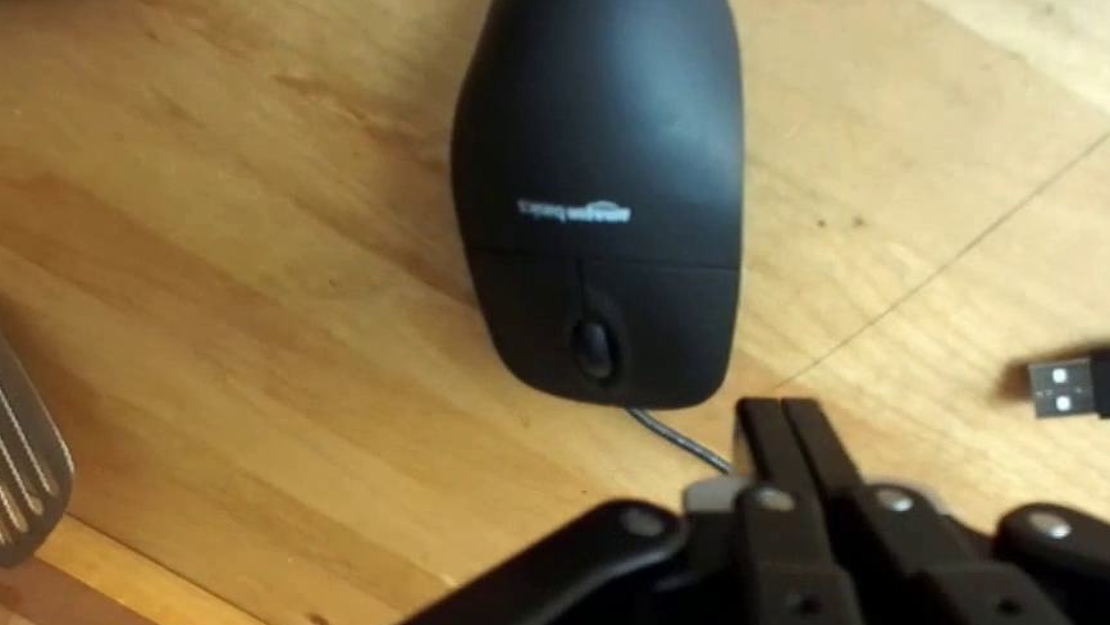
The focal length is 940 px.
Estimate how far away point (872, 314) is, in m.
0.208
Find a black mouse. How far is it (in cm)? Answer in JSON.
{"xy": [598, 124], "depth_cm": 16.7}
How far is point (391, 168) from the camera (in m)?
0.221
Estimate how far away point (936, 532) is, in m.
0.120
